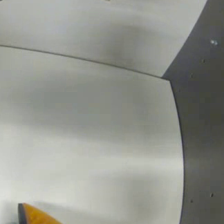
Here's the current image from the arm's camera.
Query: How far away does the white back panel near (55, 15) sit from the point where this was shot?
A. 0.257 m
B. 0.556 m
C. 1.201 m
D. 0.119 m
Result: A. 0.257 m
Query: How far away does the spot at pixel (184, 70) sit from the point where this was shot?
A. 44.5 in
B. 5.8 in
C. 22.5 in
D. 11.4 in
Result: D. 11.4 in
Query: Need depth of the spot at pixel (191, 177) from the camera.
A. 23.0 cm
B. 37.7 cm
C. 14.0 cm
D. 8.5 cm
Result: A. 23.0 cm
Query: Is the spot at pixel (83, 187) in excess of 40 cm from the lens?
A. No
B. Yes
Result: A. No
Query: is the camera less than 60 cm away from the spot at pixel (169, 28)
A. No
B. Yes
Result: B. Yes
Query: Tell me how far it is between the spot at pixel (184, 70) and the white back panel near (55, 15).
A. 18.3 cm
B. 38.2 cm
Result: A. 18.3 cm
